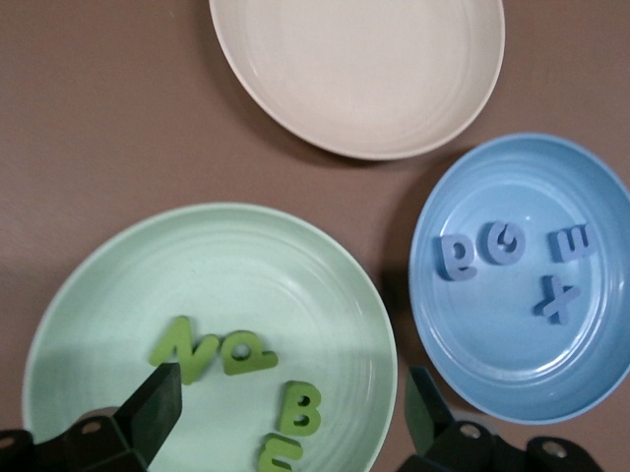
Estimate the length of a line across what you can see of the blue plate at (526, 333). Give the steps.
Physical size ≈ 19.4 cm
Edge pixels: (519, 134), (519, 422)
Size in pixels = 422 - 134 = 288 px
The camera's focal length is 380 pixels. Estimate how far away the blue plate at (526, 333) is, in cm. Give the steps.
Distance = focal length * physical size / size in pixels = 380 * 19.4 / 288 = 25.6 cm
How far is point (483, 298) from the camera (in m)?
0.27
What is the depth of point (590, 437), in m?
0.29
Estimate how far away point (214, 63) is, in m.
0.24
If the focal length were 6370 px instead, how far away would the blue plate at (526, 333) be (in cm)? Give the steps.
Distance = focal length * physical size / size in pixels = 6370 * 19.4 / 288 = 429.1 cm
